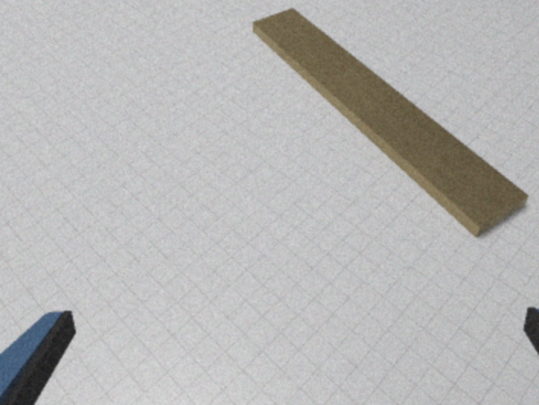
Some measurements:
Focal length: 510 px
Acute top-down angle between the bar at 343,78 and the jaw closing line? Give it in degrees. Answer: 57°
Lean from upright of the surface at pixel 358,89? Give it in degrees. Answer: 90°
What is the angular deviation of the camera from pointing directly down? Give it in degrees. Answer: 38°
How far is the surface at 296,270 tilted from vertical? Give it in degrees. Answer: 90°
